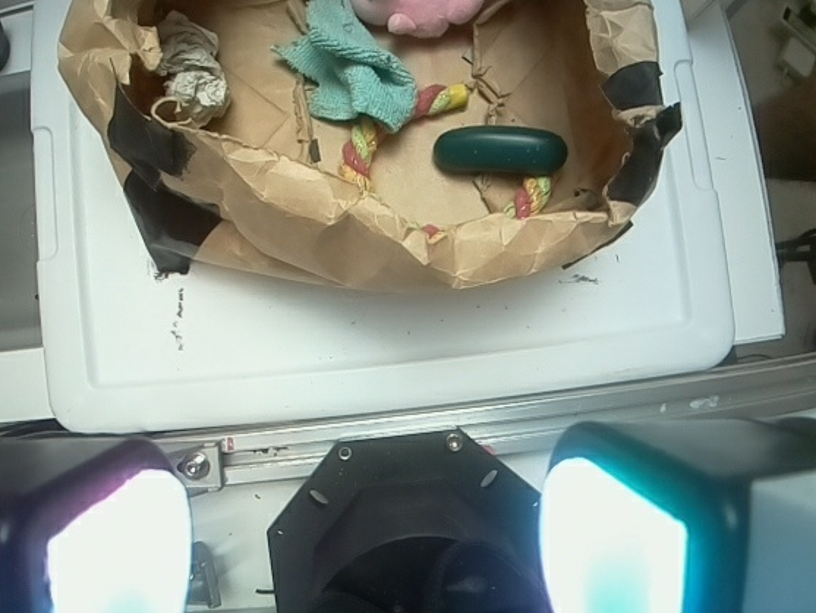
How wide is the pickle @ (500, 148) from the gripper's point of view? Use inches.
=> 1.1
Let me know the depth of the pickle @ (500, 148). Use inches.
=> 10.8
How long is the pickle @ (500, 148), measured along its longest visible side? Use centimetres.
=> 7.7
